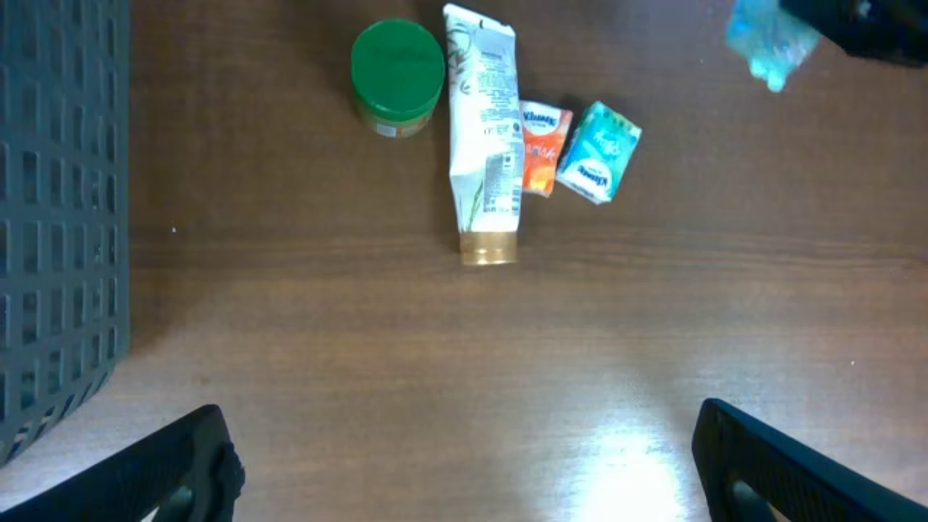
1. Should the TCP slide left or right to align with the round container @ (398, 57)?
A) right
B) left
B)
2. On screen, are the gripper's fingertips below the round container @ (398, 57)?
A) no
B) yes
B)
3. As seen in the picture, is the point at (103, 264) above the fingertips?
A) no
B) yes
B)
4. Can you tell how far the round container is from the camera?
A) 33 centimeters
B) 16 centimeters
A)
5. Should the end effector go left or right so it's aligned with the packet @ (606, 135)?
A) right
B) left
A)
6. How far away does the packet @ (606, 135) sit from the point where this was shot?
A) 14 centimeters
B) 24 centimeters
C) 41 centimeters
C)
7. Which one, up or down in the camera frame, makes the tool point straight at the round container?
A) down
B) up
B)
